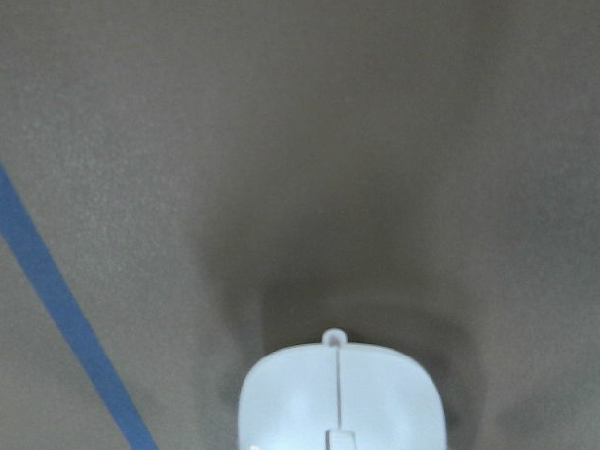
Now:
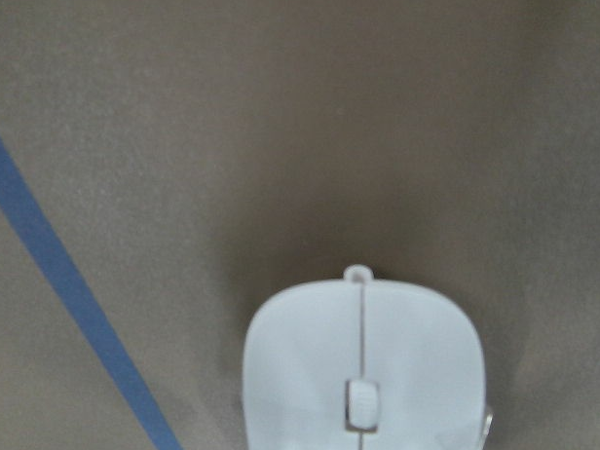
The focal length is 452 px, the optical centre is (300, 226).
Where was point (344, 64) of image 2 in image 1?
[322, 175]
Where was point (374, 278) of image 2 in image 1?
[348, 340]
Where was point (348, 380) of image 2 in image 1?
[328, 430]
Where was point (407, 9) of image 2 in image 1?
[371, 137]
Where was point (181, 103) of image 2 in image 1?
[189, 201]
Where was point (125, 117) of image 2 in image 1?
[142, 211]
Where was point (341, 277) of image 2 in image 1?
[320, 340]
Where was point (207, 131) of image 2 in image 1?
[210, 222]
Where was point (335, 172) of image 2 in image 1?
[316, 255]
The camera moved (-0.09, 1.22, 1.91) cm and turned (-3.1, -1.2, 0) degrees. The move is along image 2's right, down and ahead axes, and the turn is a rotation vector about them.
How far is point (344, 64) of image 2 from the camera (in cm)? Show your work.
Same point in image 1: (322, 175)
Lens distortion: small
Without the rotation = (322, 175) rotated by (3.1, 1.2, 0) degrees = (332, 150)
Disparity in y = 150 - 64 = 86 px
Pixels from centre = 150 - 226 = -76 px
Depth = (focal length * move down - pixels from centre * move ahead) / disparity = (452 * 1.22 - (-76) * 1.91) / 86 = (551.44 - (-145.16)) / 86 = 696.6 / 86 = 8.1 cm
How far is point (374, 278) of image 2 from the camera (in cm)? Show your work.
Same point in image 1: (348, 340)
Lens distortion: small
Without the rotation = (348, 340) rotated by (3.1, 1.2, 0) degrees = (357, 315)
Disparity in y = 315 - 278 = 37 px
Pixels from centre = 315 - 226 = 89 px
Depth = (focal length * move down - pixels from centre * move ahead) / disparity = (452 * 1.22 - 89 * 1.91) / 37 = (551.44 - 169.99) / 37 = 381.45 / 37 = 10.3 cm
